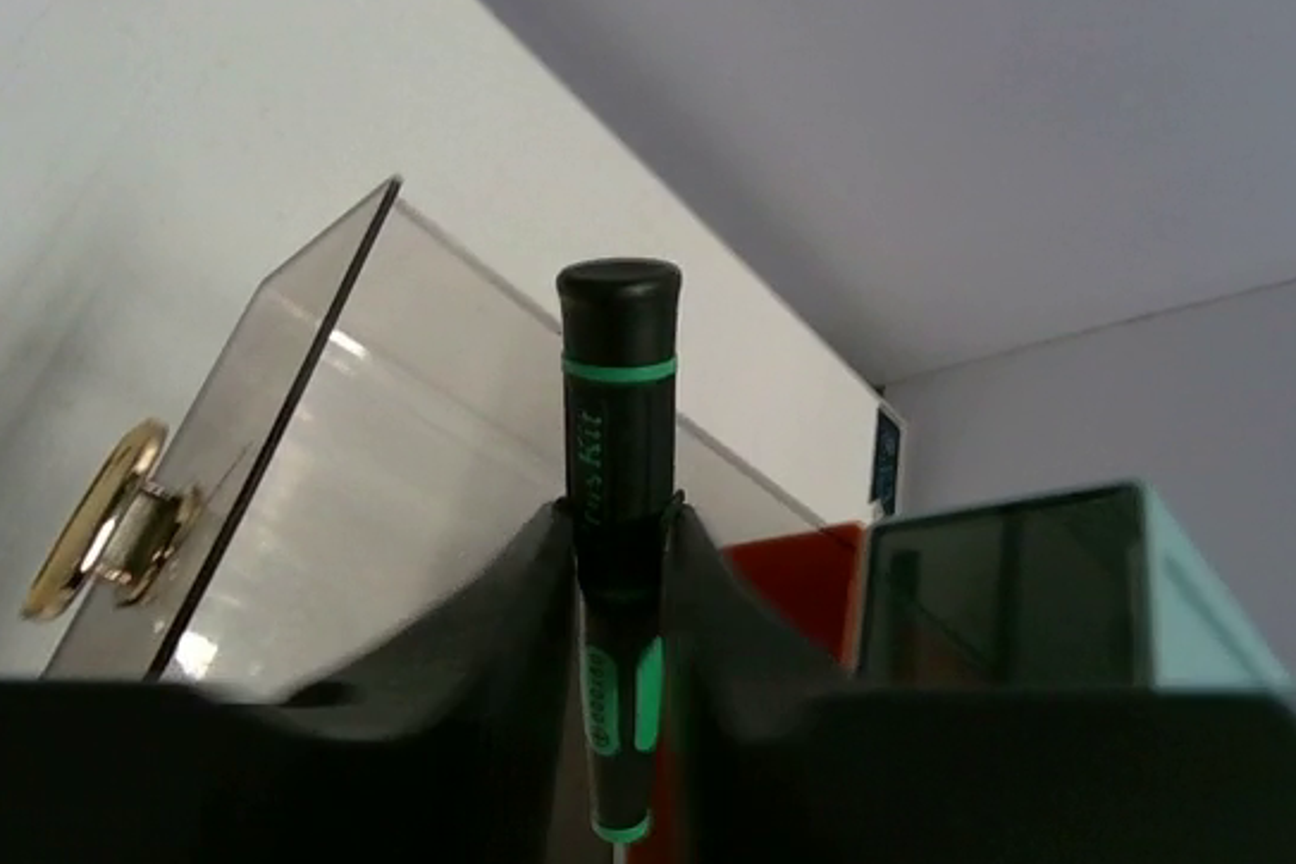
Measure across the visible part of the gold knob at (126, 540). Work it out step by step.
Physical size ≈ 1.7 cm
Edge pixels: (75, 508), (160, 562)
Apparent size = √((160 - 75)² + (562 - 508)²) = 101 px
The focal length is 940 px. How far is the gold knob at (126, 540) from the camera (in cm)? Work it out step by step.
Distance from the camera = focal length × physical size / apparent size = 940 × 1.7 / 101 = 15.8 cm
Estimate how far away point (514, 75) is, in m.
0.432
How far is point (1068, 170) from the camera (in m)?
0.502
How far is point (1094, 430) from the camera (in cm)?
57.1
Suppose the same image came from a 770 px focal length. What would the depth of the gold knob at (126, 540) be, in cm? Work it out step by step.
Distance from the camera = focal length × physical size / apparent size = 770 × 1.7 / 101 = 13.0 cm
